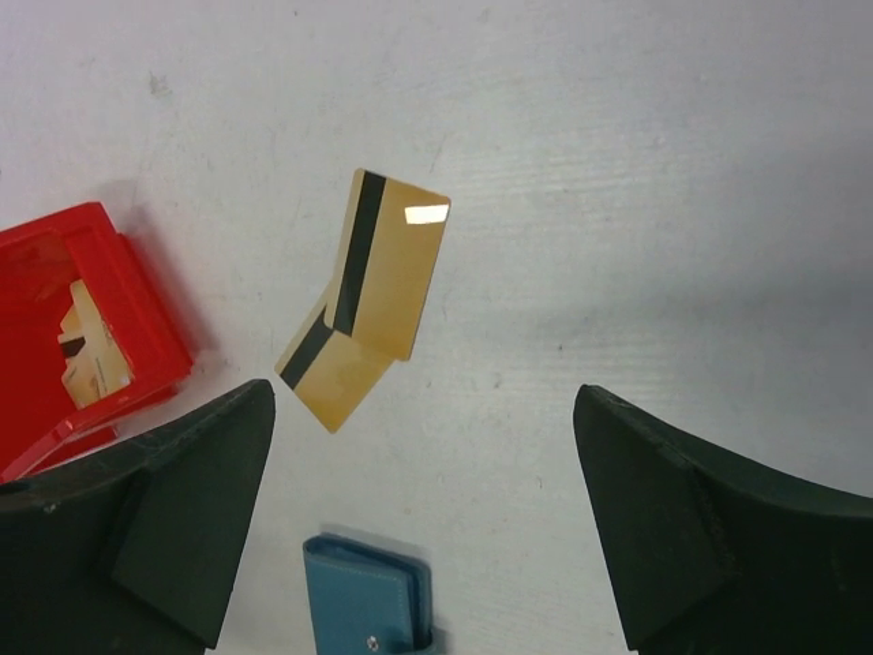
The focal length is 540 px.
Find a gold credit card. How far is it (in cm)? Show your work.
Position in the image: (396, 219)
Edges: (363, 345), (404, 183)
Size in pixels = √((404 − 363)² + (345 − 183)²) = 167 px
Physical size ≈ 8.6 cm
Distance = focal length × physical size / size in pixels = 540 × 8.6 / 167 = 27.8 cm
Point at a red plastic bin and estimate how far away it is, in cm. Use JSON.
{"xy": [74, 244], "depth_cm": 31.0}
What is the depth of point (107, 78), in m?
0.327
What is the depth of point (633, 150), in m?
0.205
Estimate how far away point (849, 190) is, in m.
0.178
